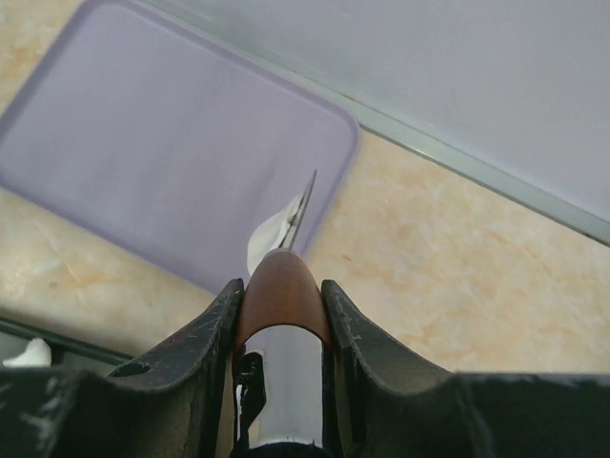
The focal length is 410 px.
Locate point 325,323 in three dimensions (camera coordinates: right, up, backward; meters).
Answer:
(0.005, -0.025, -0.110)

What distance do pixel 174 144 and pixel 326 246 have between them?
175 mm

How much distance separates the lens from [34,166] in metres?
0.37

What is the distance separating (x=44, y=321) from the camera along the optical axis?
1.156 feet

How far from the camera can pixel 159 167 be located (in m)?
0.39

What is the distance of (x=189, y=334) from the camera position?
0.09 meters

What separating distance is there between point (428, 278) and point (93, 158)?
33.8 cm

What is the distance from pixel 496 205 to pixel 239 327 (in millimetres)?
390

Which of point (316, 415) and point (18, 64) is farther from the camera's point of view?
point (18, 64)

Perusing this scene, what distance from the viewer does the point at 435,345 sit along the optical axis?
391 mm

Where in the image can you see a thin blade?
(302, 205)

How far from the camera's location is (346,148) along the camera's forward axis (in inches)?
16.24

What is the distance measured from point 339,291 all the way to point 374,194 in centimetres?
29.3

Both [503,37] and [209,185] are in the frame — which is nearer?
[503,37]

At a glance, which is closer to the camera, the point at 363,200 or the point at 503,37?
the point at 503,37

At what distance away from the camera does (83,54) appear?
1.302ft

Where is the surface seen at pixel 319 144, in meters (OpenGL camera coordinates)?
(0.014, 0.084, -0.410)

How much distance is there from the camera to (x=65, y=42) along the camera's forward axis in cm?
39.5
